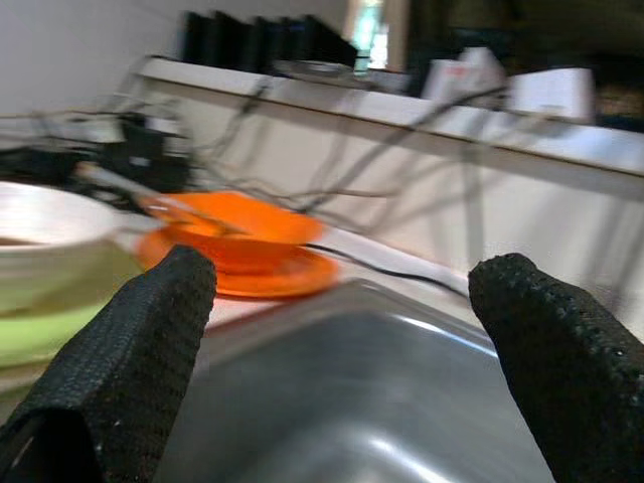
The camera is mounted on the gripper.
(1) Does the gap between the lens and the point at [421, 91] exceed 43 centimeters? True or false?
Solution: True.
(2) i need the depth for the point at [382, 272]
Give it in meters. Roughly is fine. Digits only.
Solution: 0.54
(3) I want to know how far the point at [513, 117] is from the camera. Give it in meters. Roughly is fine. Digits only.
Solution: 0.43
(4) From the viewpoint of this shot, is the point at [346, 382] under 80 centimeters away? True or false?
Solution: True.
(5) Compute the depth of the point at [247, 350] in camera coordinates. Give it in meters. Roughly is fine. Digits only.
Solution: 0.31
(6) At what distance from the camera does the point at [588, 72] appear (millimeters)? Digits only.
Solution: 397
